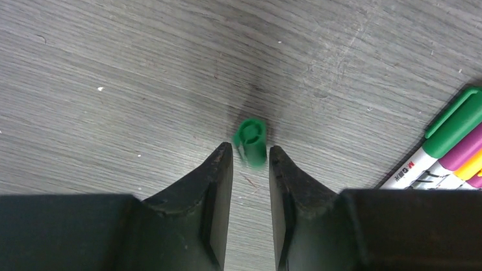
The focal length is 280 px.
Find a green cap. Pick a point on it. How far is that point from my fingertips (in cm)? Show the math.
Where the fingertips would meet: pixel (249, 150), depth ≈ 14.9 cm
Green cap: pixel (480, 100), depth ≈ 12.6 cm
Ahead = object depth − fingertip depth = 12.6 − 14.9 = -2.3 cm
Right of the fingertips ≈ 10.5 cm
Down from the fingertips ≈ -2.5 cm
Total distance = √(ahead² + right² + down²) = √((-2.3)² + 10.5² + (-2.5)²) = 11.0 cm
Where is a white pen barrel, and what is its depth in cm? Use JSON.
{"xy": [421, 160], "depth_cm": 14.9}
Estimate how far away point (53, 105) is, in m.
0.141
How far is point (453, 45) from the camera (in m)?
0.120
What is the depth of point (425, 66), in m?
0.126
